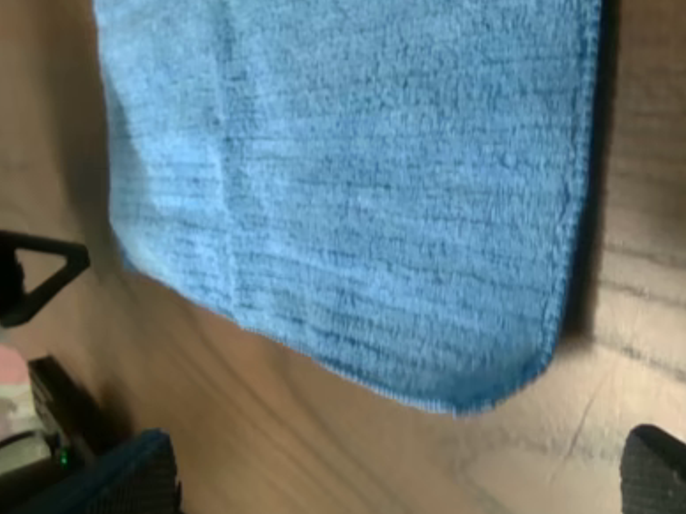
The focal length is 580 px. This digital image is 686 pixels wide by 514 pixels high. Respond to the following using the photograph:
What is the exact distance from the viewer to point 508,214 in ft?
0.442

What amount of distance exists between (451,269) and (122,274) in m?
0.279

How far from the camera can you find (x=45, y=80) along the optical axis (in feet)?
1.419

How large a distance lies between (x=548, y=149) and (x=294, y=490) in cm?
18.8

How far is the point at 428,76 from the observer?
146mm

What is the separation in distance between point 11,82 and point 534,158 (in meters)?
0.528

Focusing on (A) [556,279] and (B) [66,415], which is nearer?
(A) [556,279]

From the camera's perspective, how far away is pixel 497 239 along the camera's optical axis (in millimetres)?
139

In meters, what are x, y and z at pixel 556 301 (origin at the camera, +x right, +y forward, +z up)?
(0.048, 0.126, -0.010)

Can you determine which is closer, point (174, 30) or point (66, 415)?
point (174, 30)

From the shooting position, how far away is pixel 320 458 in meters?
0.226

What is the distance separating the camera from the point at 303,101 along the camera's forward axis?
0.188 m

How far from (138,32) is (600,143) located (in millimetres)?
239

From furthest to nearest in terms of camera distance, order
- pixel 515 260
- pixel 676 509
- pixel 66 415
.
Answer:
pixel 66 415 → pixel 515 260 → pixel 676 509

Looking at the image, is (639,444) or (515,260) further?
(515,260)

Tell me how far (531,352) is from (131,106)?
25.2 cm

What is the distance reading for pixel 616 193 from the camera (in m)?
0.115

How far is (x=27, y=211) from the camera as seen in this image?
0.563 m

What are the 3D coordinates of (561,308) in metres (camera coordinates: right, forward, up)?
(0.050, 0.127, -0.012)

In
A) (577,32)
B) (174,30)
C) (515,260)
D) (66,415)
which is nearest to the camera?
(577,32)

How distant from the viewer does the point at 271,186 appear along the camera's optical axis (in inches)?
8.44

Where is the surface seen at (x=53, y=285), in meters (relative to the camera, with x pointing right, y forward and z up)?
(-0.182, 0.378, -0.018)

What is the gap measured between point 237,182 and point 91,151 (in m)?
0.194
